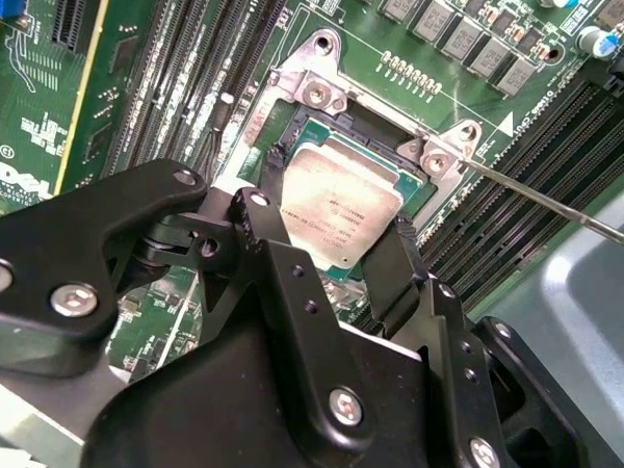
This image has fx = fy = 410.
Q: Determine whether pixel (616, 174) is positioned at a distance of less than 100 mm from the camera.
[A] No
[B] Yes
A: A
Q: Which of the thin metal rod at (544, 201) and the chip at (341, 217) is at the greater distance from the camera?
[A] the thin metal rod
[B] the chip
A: B
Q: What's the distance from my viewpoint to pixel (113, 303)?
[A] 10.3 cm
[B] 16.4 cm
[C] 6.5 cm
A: C
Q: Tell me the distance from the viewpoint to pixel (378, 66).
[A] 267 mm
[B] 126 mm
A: B
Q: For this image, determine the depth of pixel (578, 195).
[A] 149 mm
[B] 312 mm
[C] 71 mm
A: A
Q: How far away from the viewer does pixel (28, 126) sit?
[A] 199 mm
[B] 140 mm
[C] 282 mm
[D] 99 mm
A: B
